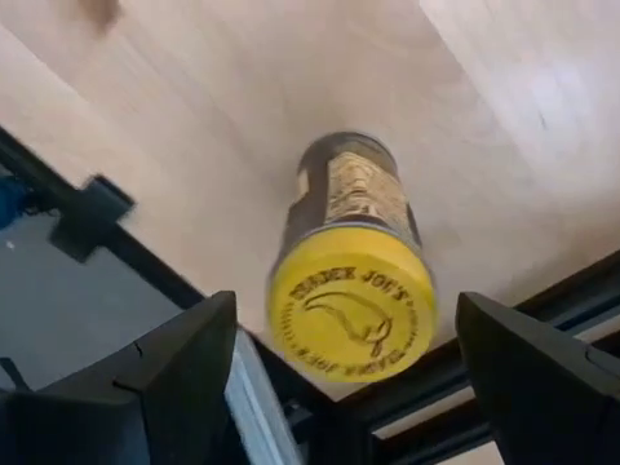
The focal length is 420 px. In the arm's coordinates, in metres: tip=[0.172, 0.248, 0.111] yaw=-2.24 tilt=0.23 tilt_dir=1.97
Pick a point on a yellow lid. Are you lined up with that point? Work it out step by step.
Yellow lid: at (351, 308)
Spot straight below the gripper: (346, 293)
Gap right in the image ≈ 0.001 m
Gap up in the image ≈ -0.004 m
Image right, in the arm's axes = (cos(yaw), sin(yaw)) = (cos(-2.24), sin(-2.24)) = (-0.620, -0.784)
Image up, in the arm's axes = (-sin(yaw), cos(yaw)) = (0.784, -0.620)
Move = gap right × image right + gap up × image up = 0.001 × (-0.620, -0.784) + (-0.004) × (0.784, -0.620) = (-0.004, 0.002) m
New position = tip + move = (0.172, 0.248) + (-0.004, 0.002) = (0.168, 0.250) m
Length of the move = √((-0.004)² + 0.002²) = 0.004 m
Lined up (within 0.02 m)? 0.004 < 0.02, so yes
